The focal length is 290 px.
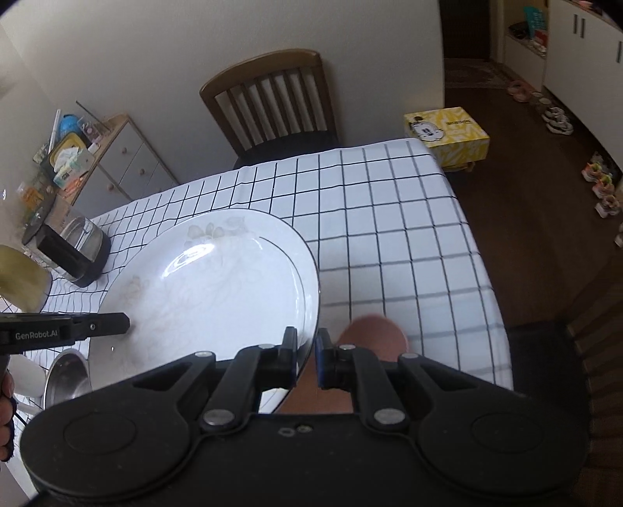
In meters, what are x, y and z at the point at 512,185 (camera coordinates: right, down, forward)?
(1.065, -0.419, 1.181)

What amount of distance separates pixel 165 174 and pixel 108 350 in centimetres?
129.3

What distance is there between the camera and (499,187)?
119.5 centimetres

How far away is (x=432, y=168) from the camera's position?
40.2cm

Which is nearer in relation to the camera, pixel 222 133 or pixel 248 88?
pixel 248 88

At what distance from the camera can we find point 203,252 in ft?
0.71

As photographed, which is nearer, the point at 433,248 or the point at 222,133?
the point at 433,248

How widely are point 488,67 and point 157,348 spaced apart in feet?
9.98

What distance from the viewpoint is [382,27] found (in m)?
0.71

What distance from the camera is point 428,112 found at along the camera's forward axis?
98.7cm

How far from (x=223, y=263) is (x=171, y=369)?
5.31 inches

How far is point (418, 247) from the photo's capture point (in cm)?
34.4

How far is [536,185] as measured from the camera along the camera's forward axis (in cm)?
113.7

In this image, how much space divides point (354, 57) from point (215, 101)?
53.2 cm

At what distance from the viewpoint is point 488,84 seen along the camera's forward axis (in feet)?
5.42

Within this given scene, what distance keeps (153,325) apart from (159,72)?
1.10 metres

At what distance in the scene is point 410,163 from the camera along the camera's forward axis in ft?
1.37

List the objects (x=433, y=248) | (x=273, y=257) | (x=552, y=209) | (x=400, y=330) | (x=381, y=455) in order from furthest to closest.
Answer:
1. (x=552, y=209)
2. (x=433, y=248)
3. (x=400, y=330)
4. (x=273, y=257)
5. (x=381, y=455)

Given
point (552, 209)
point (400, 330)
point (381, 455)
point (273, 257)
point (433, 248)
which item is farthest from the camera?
point (552, 209)

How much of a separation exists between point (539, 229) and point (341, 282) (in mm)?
1266

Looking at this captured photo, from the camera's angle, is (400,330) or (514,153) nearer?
(400,330)

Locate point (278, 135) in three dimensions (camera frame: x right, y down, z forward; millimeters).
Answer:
(-116, -538, 1105)

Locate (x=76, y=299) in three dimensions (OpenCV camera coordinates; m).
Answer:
(-0.504, 0.073, 0.487)
